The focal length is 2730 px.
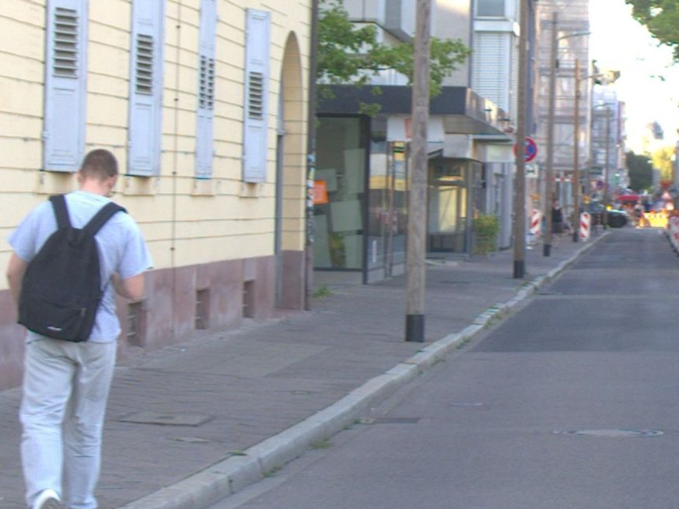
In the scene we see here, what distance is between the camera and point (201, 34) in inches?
1090

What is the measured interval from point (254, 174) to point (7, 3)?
12224 millimetres

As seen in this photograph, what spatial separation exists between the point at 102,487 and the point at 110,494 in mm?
72

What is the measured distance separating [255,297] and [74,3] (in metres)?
10.4

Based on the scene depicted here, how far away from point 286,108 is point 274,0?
4.31ft

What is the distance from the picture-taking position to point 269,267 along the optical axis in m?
32.6

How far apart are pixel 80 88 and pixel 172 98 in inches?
148

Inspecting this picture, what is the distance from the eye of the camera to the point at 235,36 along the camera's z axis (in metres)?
29.9

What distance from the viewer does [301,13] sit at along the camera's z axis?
34.9m

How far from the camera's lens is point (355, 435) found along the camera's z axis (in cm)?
1867

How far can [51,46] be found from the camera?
69.6 ft

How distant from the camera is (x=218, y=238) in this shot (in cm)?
2910

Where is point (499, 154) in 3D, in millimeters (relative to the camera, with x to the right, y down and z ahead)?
(4500, -2788, 76899)

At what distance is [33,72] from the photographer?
2054 centimetres

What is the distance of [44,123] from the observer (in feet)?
68.7

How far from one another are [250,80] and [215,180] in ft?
8.51

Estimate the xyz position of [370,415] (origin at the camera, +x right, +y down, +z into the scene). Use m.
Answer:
(0.24, 1.20, 20.59)

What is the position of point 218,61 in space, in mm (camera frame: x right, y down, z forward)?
(-1279, -2016, 28721)
